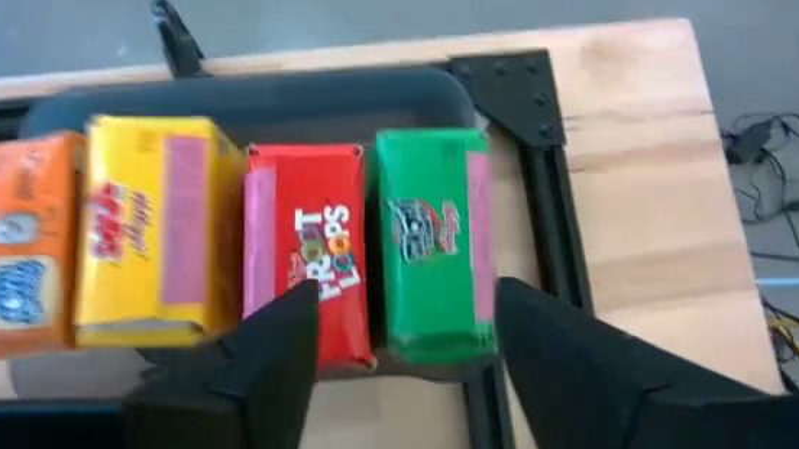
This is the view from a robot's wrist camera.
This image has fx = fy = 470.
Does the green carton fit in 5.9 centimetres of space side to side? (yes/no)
Yes

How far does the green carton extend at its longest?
Around 7.6 centimetres

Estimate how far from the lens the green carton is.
Around 15.6 centimetres

